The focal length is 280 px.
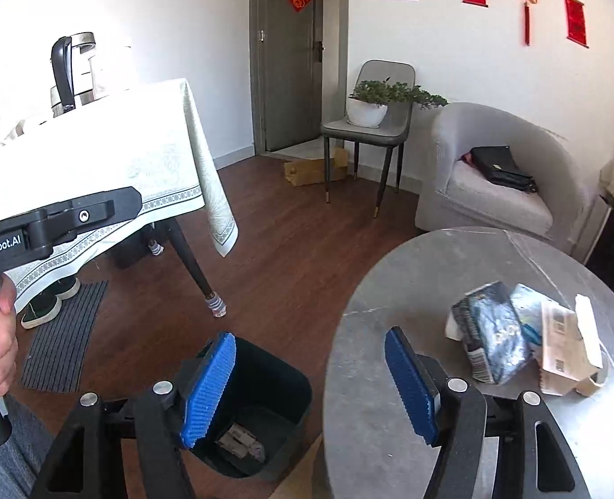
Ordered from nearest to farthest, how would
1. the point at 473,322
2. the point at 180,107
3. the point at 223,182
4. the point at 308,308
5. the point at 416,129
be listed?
1. the point at 473,322
2. the point at 180,107
3. the point at 308,308
4. the point at 416,129
5. the point at 223,182

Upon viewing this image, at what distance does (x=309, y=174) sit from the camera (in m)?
1.717

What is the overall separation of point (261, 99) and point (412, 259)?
2.245m

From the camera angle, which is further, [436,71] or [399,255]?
[436,71]

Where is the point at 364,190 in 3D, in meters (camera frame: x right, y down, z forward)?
(0.363, -0.376, 1.683)

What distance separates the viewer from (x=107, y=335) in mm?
767

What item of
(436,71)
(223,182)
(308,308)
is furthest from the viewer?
(223,182)

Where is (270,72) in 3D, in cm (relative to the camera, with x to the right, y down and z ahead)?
(-31.3, -152.4, 199.5)

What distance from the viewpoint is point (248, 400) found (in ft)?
2.009

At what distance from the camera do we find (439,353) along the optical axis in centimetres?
18.9

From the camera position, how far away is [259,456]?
48.9cm

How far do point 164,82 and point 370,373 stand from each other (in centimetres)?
57.7

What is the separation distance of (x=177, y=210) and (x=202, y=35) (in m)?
1.767

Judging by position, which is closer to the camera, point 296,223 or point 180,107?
point 180,107

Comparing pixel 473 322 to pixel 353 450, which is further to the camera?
pixel 473 322

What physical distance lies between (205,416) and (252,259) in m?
1.065

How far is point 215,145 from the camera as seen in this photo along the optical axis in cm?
197.5

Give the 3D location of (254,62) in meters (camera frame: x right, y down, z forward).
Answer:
(-0.430, -1.540, 1.845)

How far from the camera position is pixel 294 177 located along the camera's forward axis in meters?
1.718

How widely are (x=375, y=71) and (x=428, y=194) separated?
35.62 inches

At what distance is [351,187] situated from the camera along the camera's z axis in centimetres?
171.3

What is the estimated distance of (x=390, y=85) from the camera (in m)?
1.241

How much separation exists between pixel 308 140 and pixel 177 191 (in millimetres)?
2450
